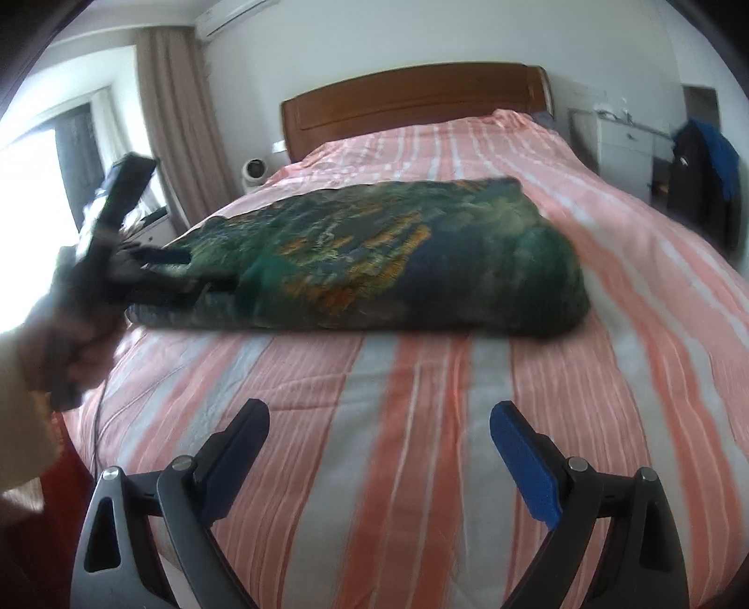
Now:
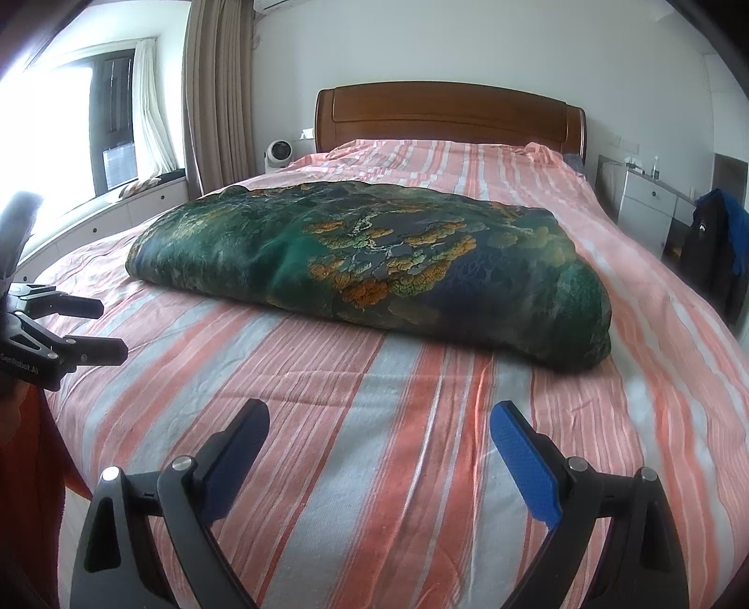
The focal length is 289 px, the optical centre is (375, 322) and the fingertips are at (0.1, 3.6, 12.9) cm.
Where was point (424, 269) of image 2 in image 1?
[383, 267]
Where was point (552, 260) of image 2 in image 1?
[509, 230]
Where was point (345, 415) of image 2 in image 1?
[334, 413]
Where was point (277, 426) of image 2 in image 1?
[277, 432]
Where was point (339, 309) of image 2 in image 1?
[318, 319]
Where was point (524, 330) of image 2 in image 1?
[492, 305]
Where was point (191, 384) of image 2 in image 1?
[201, 410]
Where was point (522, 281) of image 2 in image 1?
[479, 259]
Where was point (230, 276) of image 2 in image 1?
[219, 308]
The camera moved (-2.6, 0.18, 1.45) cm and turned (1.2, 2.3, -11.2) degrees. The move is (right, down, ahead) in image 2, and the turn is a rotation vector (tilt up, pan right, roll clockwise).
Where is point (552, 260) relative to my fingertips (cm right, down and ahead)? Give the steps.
Same point in image 1: (509, 230)
Lens distortion: too large to triangulate
Estimated depth ~ 17.7 cm
Right of the camera ~ 12.8 cm
Down from the camera ~ -4.5 cm
Offset = (right, down, depth) - fingertips = (12.8, -4.5, 17.7) - (0.1, 3.6, 12.9) = (12.7, -8.1, 4.8) cm
Would the fingertips close on that exact spot? no
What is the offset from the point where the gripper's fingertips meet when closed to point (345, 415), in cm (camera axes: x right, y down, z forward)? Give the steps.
Same point in image 1: (334, 413)
Lens distortion: small
With the camera's turn undone = (334, 413) rotated by (-1.2, -2.3, 11.2) degrees = (304, 409)
Disparity in x = 304 - 345 = -41 px
Pixels from centre = 304 - 375 = -71 px
Depth = (focal length * move right - pixels from centre * move ahead) / disparity = (289 * (-2.6) - (-71) * 1.45) / (-41) = (-751.4 - (-102.95)) / (-41) = -648.45 / (-41) = 15.8 cm
Right of the camera ~ -1.7 cm
Down from the camera ~ 5.3 cm
Offset = (right, down, depth) - fingertips = (-1.7, 5.3, 15.8) - (0.1, 3.6, 12.9) = (-1.8, 1.7, 2.9) cm
Would the fingertips close on that exact spot? no
